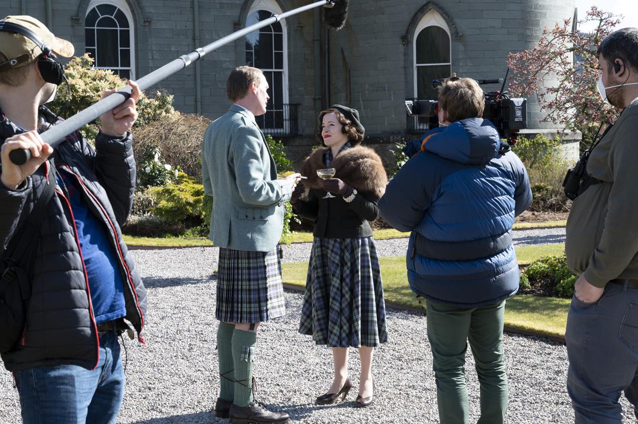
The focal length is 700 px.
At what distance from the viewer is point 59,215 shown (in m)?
2.26

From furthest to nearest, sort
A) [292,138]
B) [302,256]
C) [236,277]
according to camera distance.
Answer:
[292,138] → [302,256] → [236,277]

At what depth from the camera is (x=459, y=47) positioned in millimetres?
17562

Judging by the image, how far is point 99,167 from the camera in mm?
2605

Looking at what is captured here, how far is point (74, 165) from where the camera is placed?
2451 millimetres

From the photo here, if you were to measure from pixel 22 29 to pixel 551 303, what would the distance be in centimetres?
602

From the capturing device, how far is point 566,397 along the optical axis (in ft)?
14.6

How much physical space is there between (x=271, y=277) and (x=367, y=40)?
49.2ft

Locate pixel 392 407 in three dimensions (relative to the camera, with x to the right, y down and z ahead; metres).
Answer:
(0.46, 1.23, 4.38)

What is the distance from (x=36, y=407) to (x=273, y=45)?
17826mm

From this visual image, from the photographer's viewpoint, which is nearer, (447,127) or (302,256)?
(447,127)

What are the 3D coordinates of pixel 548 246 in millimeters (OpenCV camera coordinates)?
(3494, 529, 10633)

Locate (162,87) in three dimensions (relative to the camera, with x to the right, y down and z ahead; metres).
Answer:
(-3.87, -3.08, 17.30)

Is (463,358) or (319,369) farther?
(319,369)

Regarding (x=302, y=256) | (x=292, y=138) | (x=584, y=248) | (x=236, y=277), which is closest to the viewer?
(x=584, y=248)

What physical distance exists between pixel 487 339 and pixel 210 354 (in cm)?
273

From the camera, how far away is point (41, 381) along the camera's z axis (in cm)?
222

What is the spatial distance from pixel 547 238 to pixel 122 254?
1077 centimetres

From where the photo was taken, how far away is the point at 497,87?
1662cm

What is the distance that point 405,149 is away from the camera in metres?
3.80

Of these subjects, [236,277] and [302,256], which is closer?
[236,277]

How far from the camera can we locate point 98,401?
2479mm

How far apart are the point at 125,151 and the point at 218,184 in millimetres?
1570
